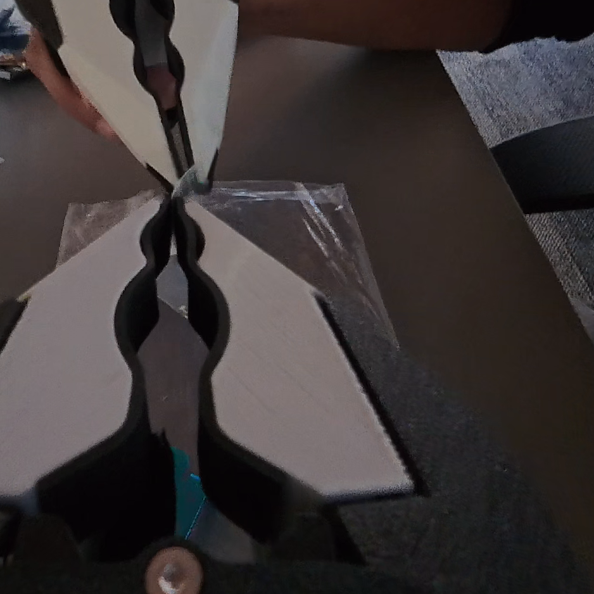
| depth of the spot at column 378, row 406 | 8.1 centimetres |
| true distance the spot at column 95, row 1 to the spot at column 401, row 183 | 20.5 centimetres |
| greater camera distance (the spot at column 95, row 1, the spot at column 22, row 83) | the spot at column 22, row 83 |
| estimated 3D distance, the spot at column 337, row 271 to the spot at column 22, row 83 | 33.9 centimetres |
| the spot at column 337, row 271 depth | 27.4 centimetres |
